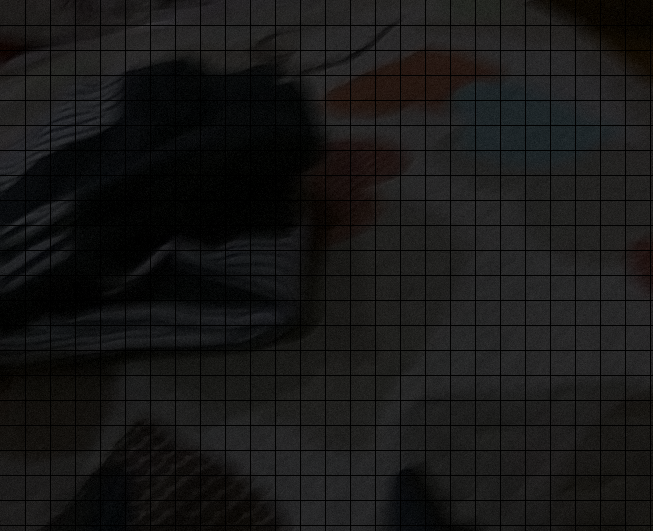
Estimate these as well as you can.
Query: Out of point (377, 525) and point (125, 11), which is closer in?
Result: The nearer one is point (377, 525).
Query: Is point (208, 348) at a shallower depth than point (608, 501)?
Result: no
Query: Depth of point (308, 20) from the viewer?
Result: Looks like 47.0 cm.
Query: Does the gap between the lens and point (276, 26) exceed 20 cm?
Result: yes
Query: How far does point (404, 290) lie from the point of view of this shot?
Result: Depth: 18.7 cm.
